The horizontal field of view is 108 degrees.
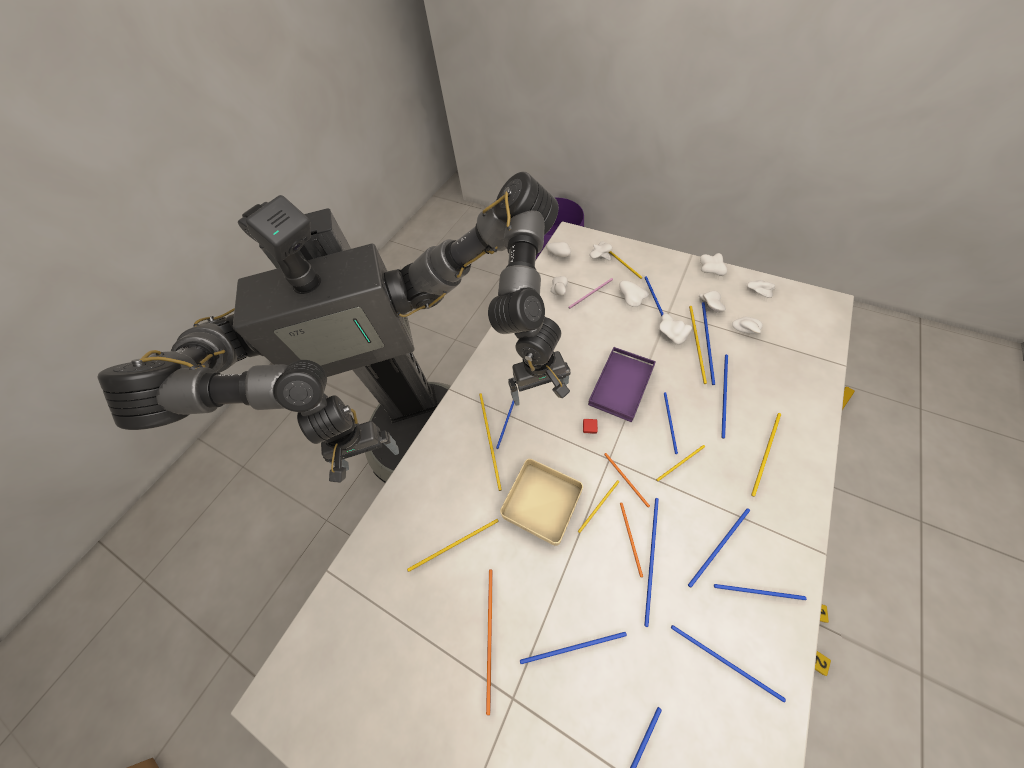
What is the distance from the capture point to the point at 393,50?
7.561 feet

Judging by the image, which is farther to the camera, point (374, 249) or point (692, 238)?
point (692, 238)

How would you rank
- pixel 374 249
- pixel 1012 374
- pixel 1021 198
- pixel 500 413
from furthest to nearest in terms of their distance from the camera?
pixel 1012 374 > pixel 1021 198 > pixel 500 413 > pixel 374 249

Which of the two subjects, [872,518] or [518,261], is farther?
[872,518]

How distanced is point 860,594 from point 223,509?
288.7 cm

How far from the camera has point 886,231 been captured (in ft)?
6.231

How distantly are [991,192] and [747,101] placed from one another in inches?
43.26

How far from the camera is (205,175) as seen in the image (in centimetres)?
169.2

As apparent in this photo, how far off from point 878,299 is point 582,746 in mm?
2734

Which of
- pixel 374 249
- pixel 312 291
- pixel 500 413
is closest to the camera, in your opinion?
pixel 312 291

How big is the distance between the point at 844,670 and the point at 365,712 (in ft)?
5.554

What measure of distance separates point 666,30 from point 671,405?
1767 millimetres

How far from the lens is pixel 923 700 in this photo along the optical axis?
1330 millimetres

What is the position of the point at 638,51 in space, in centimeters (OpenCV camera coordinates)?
(60.8, -159.7, 179.3)

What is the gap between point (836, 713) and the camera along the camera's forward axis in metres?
1.329

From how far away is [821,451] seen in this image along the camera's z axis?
103.1cm

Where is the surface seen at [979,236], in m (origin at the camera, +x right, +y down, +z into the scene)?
(2.190, -0.691, 1.748)

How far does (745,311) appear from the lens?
1295 mm

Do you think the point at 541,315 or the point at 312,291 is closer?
the point at 541,315

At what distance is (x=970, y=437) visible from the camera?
1783 millimetres

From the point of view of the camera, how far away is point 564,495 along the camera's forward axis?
40.16 inches

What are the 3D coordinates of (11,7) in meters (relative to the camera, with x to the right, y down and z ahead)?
(-1.503, -1.130, 1.121)

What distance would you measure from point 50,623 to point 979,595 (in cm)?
392.1
